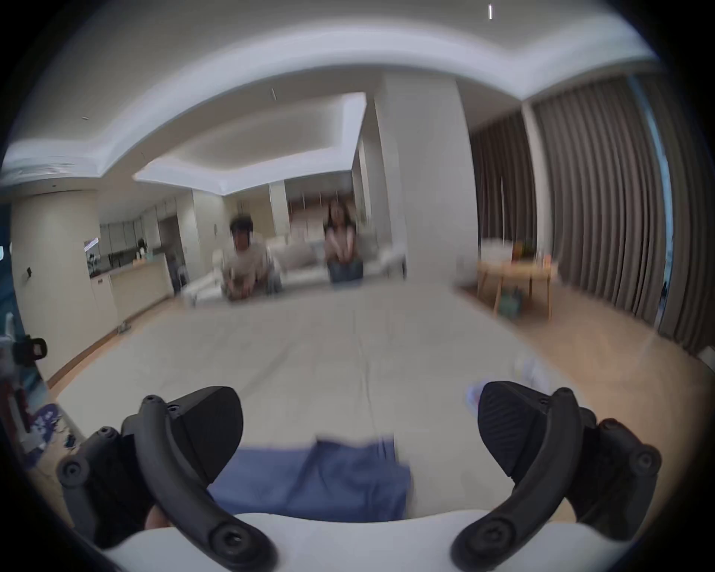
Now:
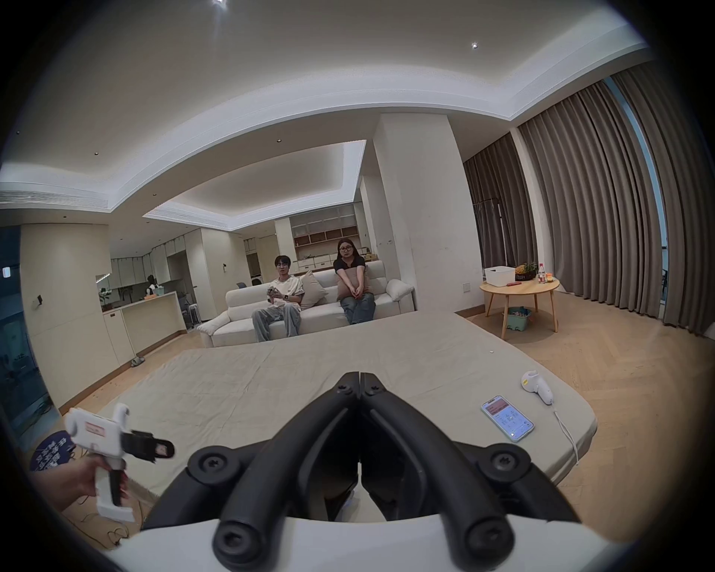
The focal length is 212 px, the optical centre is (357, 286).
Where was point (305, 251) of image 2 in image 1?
[299, 216]
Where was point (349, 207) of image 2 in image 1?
[347, 174]
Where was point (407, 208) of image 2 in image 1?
[404, 172]
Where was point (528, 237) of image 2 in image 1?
[529, 219]
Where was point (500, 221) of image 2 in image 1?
[501, 200]
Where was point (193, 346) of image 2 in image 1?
[176, 309]
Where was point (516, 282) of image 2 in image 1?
[512, 261]
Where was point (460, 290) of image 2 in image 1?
[453, 263]
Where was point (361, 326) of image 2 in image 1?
[345, 290]
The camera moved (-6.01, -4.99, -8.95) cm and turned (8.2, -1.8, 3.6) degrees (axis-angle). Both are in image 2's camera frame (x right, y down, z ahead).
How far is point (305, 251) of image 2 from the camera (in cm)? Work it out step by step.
Same point in image 1: (299, 216)
Lens distortion: small
Corrected for the turn = (299, 216) rotated by (-8.2, 1.8, -3.6) degrees = (305, 252)
Disparity in y = 252 - 251 = 1 px, too small to triangulate
Depth by eye: about 592.8 cm
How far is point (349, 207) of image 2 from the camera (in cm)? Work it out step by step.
Same point in image 1: (347, 174)
Lens distortion: too large to triangulate
Depth by eye: about 570.3 cm
